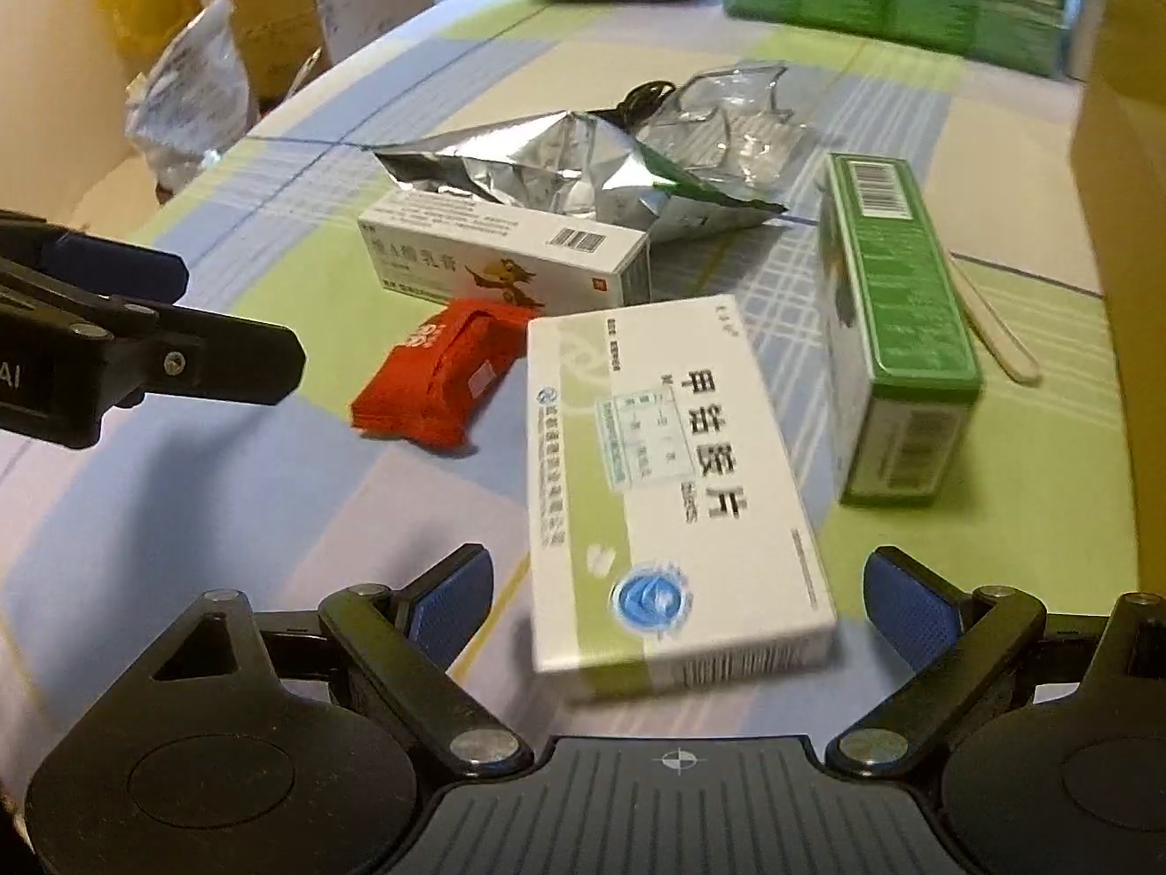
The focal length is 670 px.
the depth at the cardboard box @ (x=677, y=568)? 15.6 centimeters or so.
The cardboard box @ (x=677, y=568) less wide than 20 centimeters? Yes
